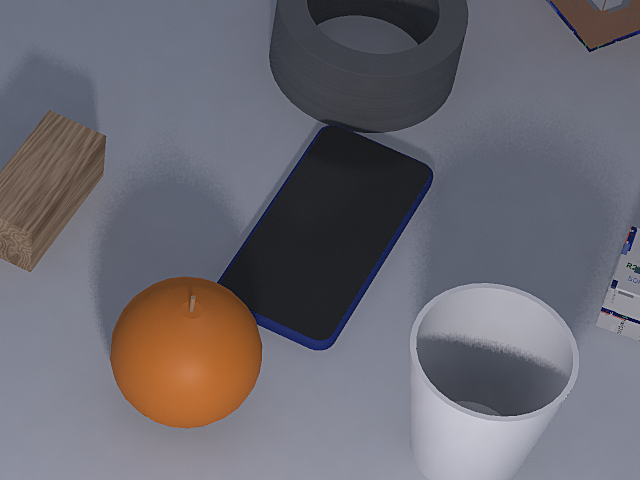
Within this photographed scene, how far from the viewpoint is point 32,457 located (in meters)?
1.215

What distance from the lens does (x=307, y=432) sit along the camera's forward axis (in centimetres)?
124.5

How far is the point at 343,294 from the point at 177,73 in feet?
0.602

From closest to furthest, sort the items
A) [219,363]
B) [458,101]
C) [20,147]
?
[219,363], [20,147], [458,101]

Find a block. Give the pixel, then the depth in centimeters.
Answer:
(46, 186), 128.3 centimeters

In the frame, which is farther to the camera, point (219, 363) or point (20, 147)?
point (20, 147)

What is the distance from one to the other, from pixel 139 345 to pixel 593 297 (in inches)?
10.69

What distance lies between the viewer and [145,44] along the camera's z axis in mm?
1402

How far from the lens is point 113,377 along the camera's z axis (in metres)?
1.252

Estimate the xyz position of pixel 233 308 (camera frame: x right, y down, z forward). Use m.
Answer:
(-0.043, 0.034, 1.207)

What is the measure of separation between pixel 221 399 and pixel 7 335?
132mm

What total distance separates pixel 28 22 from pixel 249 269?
0.719ft

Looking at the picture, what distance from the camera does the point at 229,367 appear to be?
1194mm

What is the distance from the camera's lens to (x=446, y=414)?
1.170m

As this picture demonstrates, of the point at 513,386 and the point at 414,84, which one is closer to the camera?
the point at 513,386

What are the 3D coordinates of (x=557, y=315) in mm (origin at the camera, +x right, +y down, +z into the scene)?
(118, 37, 1204)

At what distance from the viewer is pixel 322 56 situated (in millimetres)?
1346

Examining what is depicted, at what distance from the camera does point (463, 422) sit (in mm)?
1168
